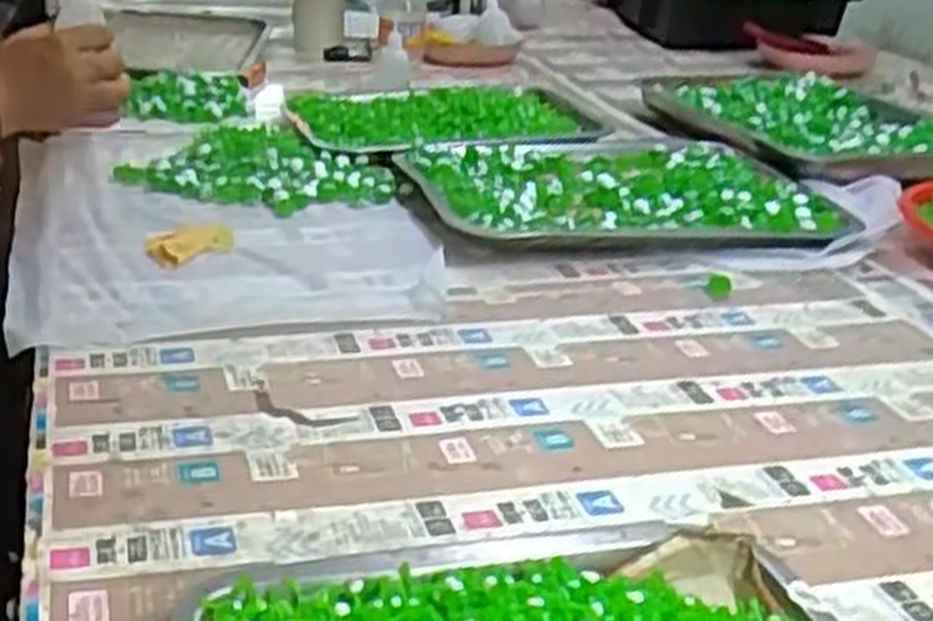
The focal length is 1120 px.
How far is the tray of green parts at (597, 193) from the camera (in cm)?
99.2
